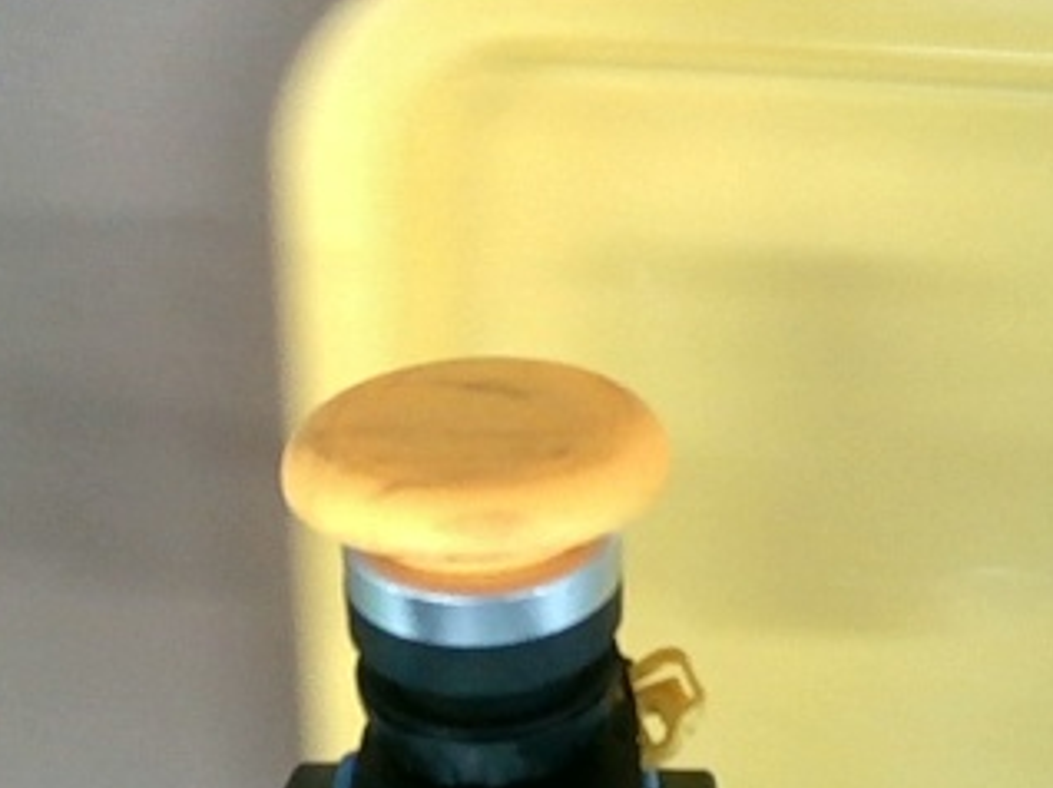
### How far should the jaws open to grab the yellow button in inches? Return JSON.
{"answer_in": 1.5}

